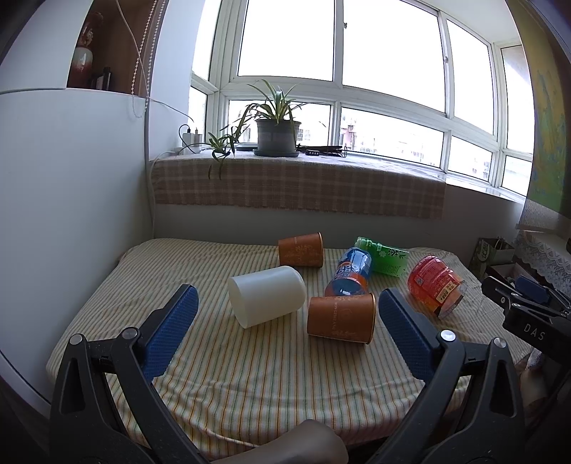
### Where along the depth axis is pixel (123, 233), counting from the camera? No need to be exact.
Its depth is about 46 centimetres.

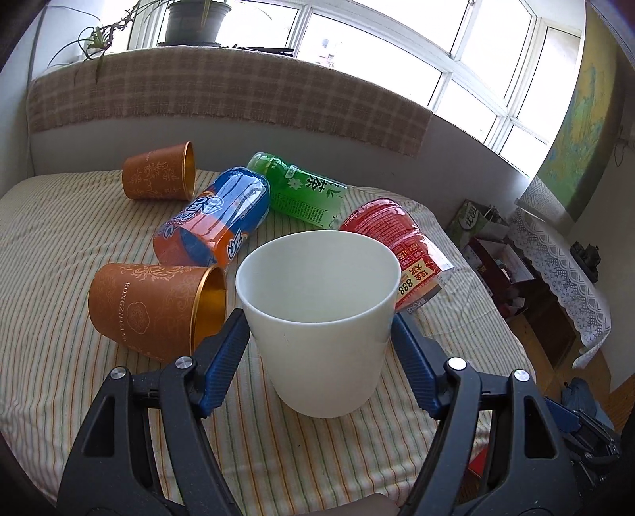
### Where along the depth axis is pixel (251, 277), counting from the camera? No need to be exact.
Its depth is about 12 centimetres.

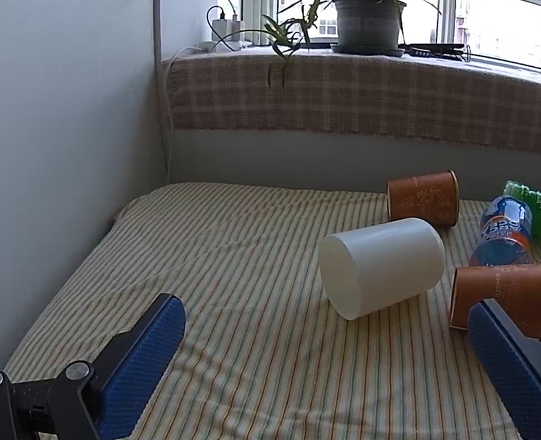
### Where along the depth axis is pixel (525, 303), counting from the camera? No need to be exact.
Its depth is about 20 centimetres.

